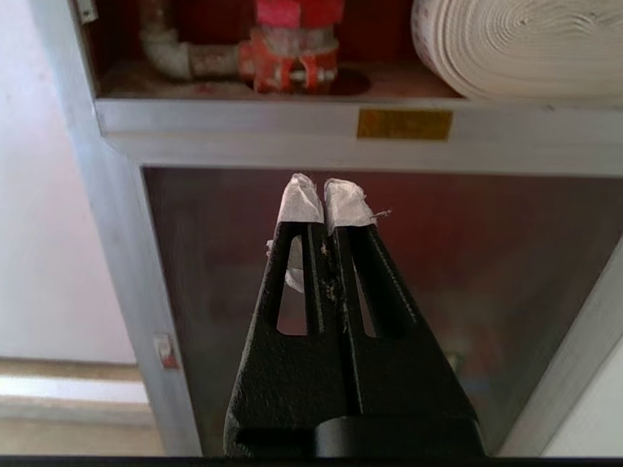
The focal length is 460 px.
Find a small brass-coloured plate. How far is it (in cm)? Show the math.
Pixel: (404, 123)
Opposite edges: (357, 123), (453, 124)
Apparent size = √((453 - 357)² + (124 - 123)²) = 96 px
Actual size ≈ 9.6 cm
Distance from the camera = focal length · actual size / apparent size = 460 · 9.6 / 96 = 46.0 cm
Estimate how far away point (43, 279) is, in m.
0.96
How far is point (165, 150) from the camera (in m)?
0.50
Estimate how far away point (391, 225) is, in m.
0.54
